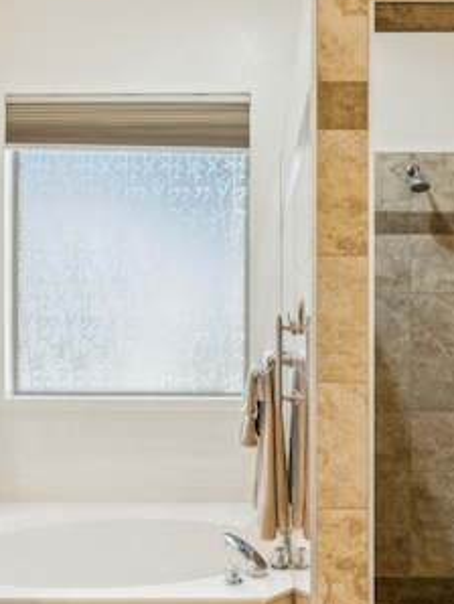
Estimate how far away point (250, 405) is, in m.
2.133
